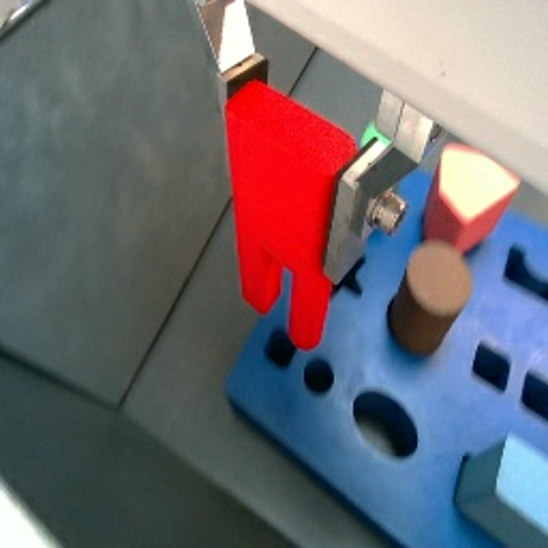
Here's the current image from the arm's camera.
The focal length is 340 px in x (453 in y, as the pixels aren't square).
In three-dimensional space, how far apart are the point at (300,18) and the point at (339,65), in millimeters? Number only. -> 448
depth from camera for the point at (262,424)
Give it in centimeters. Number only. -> 23.9
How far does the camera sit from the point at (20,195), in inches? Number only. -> 10.4
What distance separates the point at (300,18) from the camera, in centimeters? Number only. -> 8.0
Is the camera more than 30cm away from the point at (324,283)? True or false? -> false
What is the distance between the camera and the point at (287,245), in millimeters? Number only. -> 142
